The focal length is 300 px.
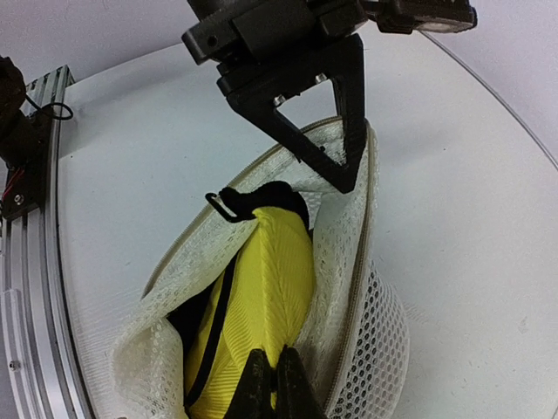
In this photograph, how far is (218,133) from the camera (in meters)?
0.351

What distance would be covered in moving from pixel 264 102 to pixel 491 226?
0.315 m

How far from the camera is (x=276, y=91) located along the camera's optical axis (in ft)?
0.412

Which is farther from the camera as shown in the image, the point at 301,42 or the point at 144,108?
the point at 144,108

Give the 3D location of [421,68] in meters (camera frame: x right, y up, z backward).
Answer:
(0.257, 0.245, -0.437)

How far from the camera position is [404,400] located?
8.17 inches

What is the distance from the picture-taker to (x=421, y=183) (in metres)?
0.317

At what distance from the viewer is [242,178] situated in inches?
6.22

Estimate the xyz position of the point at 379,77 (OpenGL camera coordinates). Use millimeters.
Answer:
(166, 206, -415)

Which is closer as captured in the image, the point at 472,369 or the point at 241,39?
the point at 241,39

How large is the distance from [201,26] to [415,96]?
0.402 meters

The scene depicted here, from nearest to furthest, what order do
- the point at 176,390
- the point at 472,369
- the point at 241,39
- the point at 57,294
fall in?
the point at 241,39 < the point at 176,390 < the point at 472,369 < the point at 57,294

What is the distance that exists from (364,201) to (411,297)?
0.527ft

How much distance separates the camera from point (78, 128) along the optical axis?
36.4 centimetres

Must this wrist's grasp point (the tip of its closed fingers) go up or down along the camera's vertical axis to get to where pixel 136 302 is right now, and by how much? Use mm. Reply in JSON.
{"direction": "down", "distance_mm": 35}

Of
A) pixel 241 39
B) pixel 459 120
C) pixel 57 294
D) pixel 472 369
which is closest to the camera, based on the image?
pixel 241 39

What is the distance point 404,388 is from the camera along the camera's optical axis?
213mm

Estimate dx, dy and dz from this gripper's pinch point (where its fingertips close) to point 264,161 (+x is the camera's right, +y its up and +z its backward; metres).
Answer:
(-0.005, 0.077, -0.065)

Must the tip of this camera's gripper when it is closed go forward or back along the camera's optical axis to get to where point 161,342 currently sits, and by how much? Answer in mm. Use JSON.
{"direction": "forward", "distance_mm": 40}

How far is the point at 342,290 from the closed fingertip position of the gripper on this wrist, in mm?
40

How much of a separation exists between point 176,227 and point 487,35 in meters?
0.638

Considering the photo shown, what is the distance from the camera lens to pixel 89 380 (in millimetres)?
211

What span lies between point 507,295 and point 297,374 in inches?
12.10

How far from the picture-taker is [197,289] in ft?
0.431

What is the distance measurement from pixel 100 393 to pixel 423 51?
0.696 metres

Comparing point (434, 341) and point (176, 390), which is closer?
point (176, 390)

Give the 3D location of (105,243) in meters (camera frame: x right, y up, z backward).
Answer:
(-0.176, -0.035, -0.279)
